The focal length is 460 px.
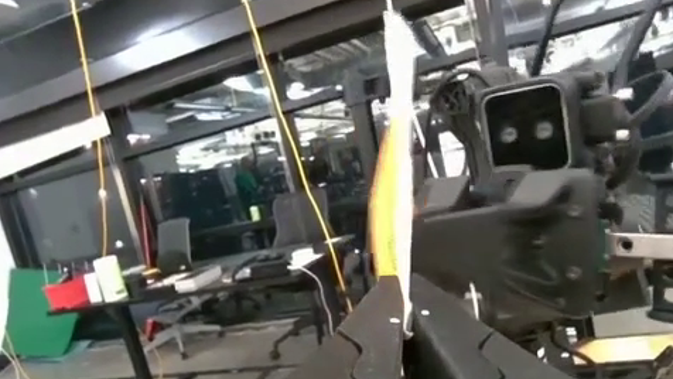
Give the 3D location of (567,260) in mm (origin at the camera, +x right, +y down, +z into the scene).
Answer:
(92, 28, 175)

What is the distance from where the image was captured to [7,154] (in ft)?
15.229

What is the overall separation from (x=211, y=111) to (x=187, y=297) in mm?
2340

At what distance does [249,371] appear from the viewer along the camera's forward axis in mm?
3314

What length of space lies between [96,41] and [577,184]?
452.4 centimetres

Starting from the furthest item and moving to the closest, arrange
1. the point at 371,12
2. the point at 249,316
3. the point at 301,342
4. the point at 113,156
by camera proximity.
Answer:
1. the point at 113,156
2. the point at 249,316
3. the point at 301,342
4. the point at 371,12

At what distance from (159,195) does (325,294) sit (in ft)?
9.353

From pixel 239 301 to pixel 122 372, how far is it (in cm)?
112.9

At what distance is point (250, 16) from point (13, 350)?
4121 millimetres

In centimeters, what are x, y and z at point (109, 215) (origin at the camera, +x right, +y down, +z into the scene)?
(-219.1, 26.0, 452.4)

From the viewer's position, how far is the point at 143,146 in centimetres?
444.6

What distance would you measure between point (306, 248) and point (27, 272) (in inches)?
148.89

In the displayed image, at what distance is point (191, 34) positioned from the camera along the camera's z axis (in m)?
3.688

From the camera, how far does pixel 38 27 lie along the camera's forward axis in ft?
13.642

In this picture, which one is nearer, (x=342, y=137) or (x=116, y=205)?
(x=342, y=137)

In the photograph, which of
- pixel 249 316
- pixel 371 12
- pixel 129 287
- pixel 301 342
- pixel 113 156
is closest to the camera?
pixel 129 287

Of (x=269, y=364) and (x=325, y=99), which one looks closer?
(x=269, y=364)

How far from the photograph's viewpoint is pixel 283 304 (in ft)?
13.137

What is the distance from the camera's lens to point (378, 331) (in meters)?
0.073

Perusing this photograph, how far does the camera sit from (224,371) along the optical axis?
3.423 m

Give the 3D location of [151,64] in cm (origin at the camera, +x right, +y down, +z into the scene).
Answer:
(-148.8, -100.7, 384.1)

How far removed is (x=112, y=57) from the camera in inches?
155.65
